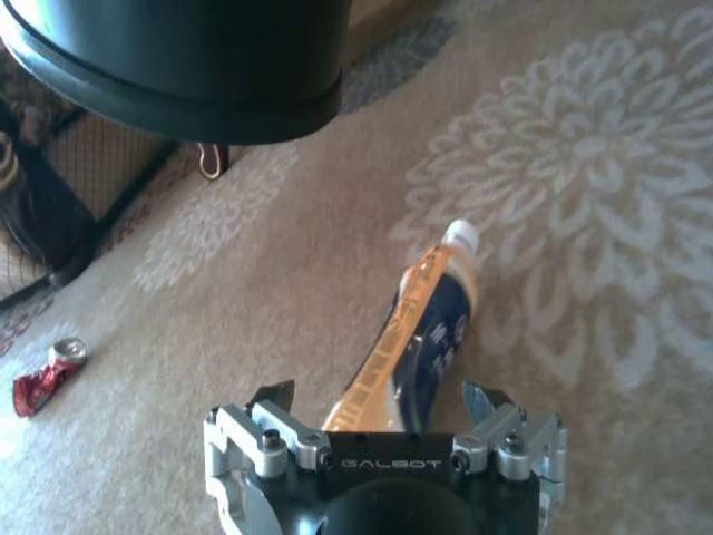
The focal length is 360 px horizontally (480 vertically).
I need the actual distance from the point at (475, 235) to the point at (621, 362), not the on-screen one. 12.7 cm
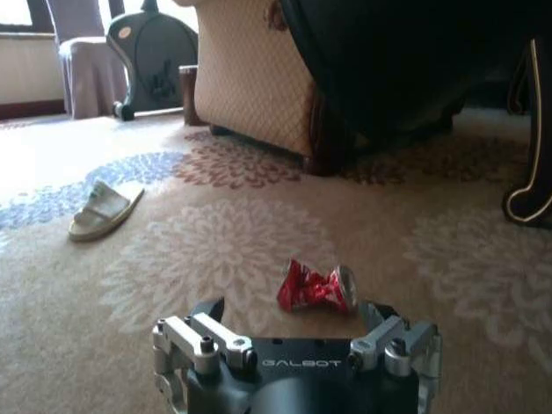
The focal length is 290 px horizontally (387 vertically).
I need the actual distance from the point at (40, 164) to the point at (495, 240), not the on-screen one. 149.0 cm
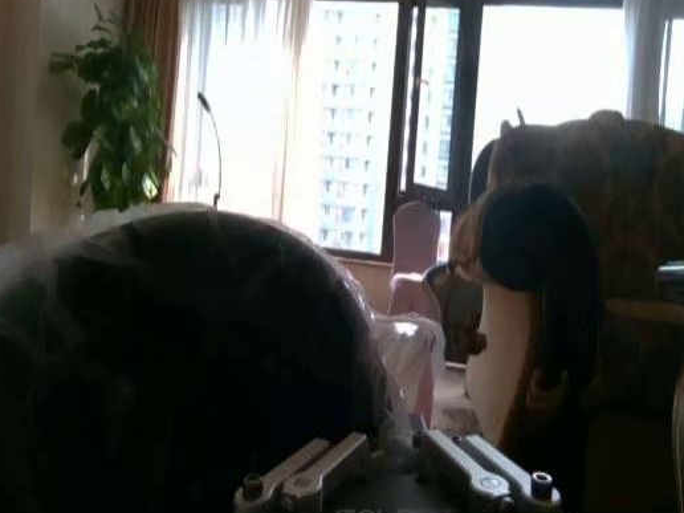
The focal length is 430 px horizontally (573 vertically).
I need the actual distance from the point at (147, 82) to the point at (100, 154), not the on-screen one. 53.2 cm
